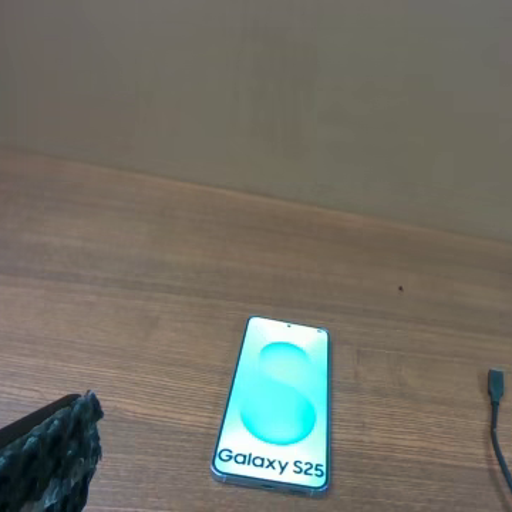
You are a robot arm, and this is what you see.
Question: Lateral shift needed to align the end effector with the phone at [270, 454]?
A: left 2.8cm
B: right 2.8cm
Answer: A: left 2.8cm

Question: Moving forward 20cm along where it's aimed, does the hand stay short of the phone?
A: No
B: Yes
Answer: A: No

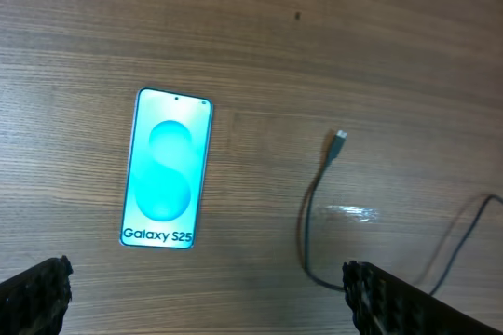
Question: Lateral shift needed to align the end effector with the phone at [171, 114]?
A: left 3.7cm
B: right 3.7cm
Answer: A: left 3.7cm

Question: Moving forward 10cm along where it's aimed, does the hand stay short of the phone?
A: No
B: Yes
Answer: B: Yes

